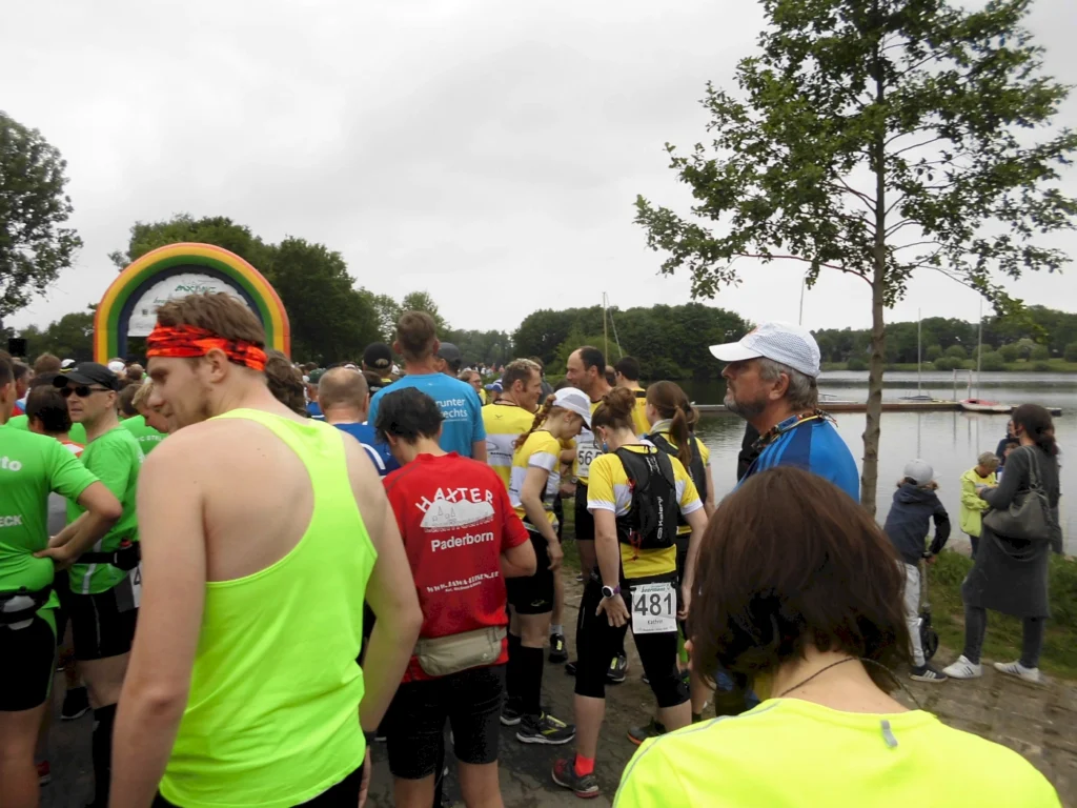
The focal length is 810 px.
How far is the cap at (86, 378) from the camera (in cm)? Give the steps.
Opposite edges: (52, 381), (120, 385)
Physical size ~ 26.7 cm
Apparent size = sqrt((120 - 52)**2 + (385 - 381)**2) = 68 px
Depth = focal length * physical size / apparent size = 810 * 26.7 / 68 = 318.0 cm
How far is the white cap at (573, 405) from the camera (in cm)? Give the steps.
Opposite edges: (554, 393), (591, 415)
Physical size ~ 20.3 cm
Apparent size = sqrt((591 - 554)**2 + (415 - 393)**2) = 43 px
Depth = focal length * physical size / apparent size = 810 * 20.3 / 43 = 382.4 cm
